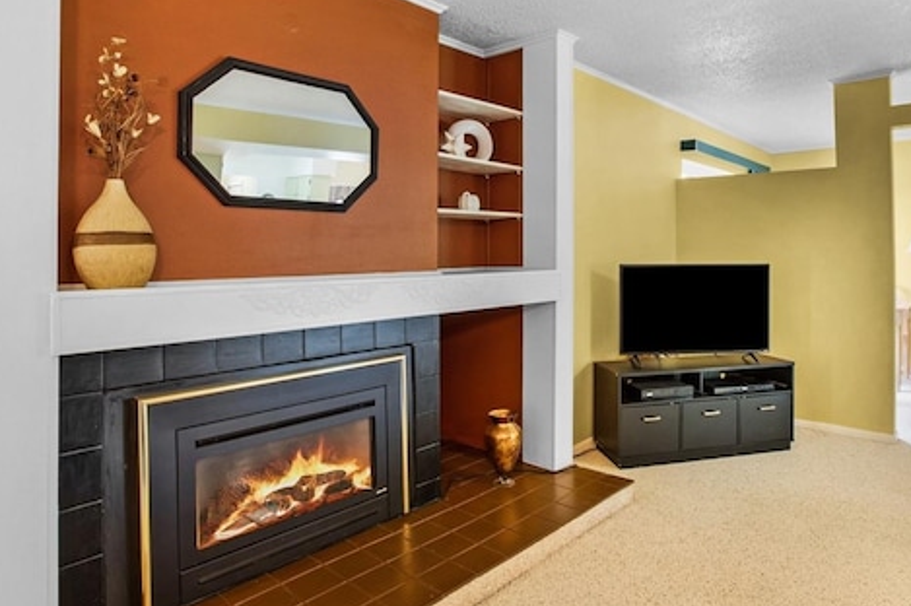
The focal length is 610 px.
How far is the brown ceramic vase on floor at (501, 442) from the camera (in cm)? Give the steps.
Endpoints: (504, 408), (504, 484)
Real span ~ 39.6 cm
Span in pixels = 484 - 408 = 76 px
Distance = focal length * real span / span in pixels = 610 * 39.6 / 76 = 317.8 cm
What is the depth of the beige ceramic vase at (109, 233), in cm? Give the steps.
Endpoints: (114, 177), (114, 289)
Real span ~ 33.0 cm
Span in pixels = 289 - 177 = 112 px
Distance = focal length * real span / span in pixels = 610 * 33.0 / 112 = 179.7 cm
